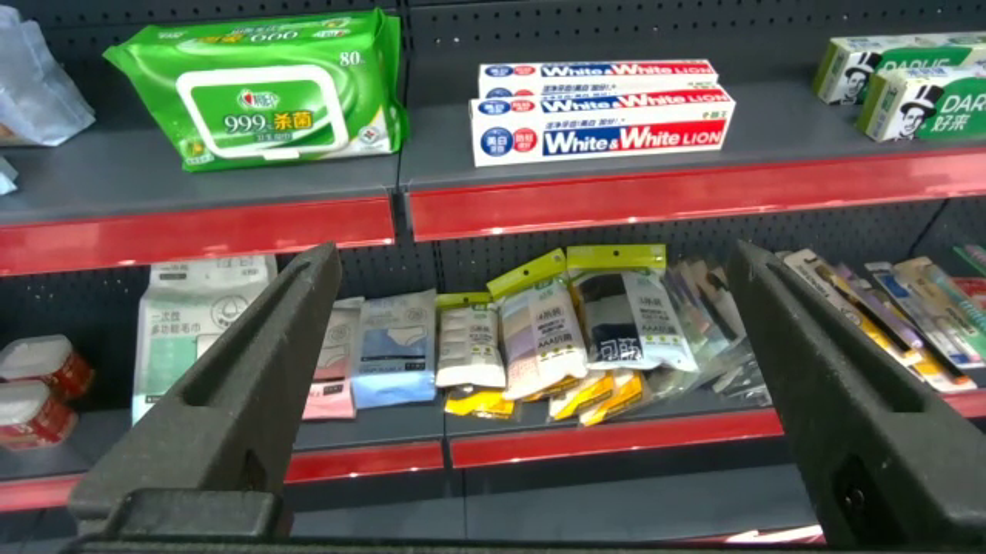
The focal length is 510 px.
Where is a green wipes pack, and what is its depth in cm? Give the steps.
Location: (264, 93)
Edge pixels: (144, 101), (395, 82)
Apparent size = √((395 − 144)² + (101 − 82)²) = 252 px
Real size ≈ 19.0 cm
Distance = focal length × real size ÷ apparent size = 510 × 19.0 ÷ 252 = 38.5 cm
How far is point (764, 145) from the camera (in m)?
0.43
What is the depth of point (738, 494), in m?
1.01
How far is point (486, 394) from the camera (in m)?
0.74
